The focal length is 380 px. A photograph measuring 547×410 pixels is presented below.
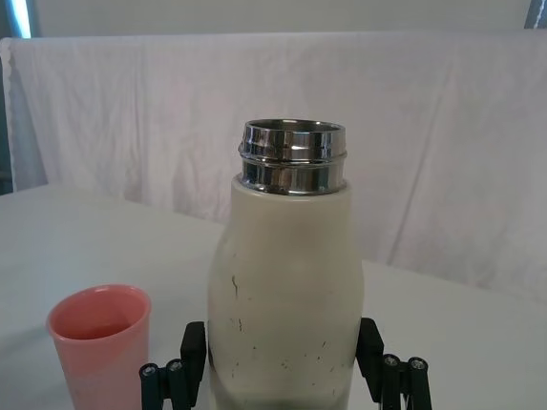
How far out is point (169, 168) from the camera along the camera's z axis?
74.5 centimetres

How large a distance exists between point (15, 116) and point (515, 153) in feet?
3.416

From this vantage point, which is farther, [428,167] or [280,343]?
[428,167]

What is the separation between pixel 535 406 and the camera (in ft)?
0.987

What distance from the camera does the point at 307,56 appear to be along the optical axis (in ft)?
1.848

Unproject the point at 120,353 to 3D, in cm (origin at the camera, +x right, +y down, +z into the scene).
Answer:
(-10.0, 9.8, 24.2)

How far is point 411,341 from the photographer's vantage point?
1.213ft

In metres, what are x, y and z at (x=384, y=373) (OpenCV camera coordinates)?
(0.044, 0.067, 0.149)

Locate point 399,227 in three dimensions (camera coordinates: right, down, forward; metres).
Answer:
(0.187, 0.033, 0.562)

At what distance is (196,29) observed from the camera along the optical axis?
38.02 inches

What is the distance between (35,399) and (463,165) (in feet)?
1.737

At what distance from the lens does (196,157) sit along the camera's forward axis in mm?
709

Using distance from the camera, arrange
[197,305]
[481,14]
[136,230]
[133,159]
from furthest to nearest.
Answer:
[133,159], [481,14], [136,230], [197,305]

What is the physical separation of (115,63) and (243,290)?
748 mm

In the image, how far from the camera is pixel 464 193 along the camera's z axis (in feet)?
1.676

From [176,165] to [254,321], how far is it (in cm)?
63.4

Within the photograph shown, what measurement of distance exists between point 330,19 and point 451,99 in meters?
0.424

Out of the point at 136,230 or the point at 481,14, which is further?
the point at 481,14

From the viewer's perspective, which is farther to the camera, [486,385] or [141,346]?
[486,385]

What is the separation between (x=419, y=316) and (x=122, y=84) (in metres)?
0.680

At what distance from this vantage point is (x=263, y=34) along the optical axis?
59.9 centimetres

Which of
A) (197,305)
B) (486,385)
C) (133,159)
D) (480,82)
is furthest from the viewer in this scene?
(133,159)

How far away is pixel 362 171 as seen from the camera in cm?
56.6
